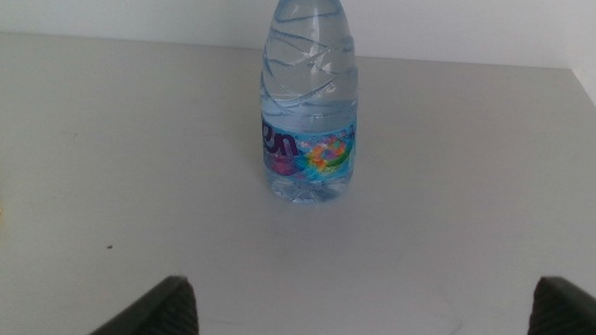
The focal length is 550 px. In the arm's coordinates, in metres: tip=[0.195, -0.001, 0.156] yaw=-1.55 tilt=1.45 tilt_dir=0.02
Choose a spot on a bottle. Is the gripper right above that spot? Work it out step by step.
Bottle: pixel (308, 68)
Going straight down, the gripper lands: below the picture
Offset right in the picture ≈ -0.024 m
Offset up in the picture ≈ 0.236 m
Picture right, in the arm's axes = (cos(yaw), sin(yaw)) = (cos(-1.55), sin(-1.55)) = (0.021, -1.000)
Picture up, in the arm's axes = (-sin(yaw), cos(yaw)) = (1.000, 0.021)
Move = offset right × picture right + offset up × picture up = -0.024 × (0.021, -1.000) + 0.236 × (1.000, 0.021) = (0.235, 0.029) m
New position = tip + move = (0.195, -0.001) + (0.235, 0.029) = (0.430, 0.028) m
Distance to move = √(0.235² + 0.029²) = 0.237 m
Lined up (within 0.02 m)? 0.237 ≥ 0.02, so no
